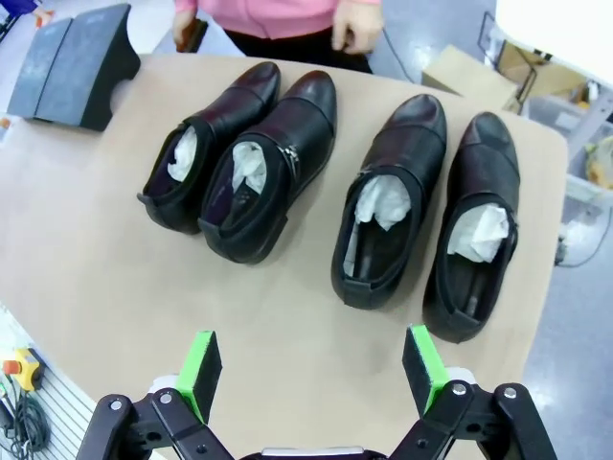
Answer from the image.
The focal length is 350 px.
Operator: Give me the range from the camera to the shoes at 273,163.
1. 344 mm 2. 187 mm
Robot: 1
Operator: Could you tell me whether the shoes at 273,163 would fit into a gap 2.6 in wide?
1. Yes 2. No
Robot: 2
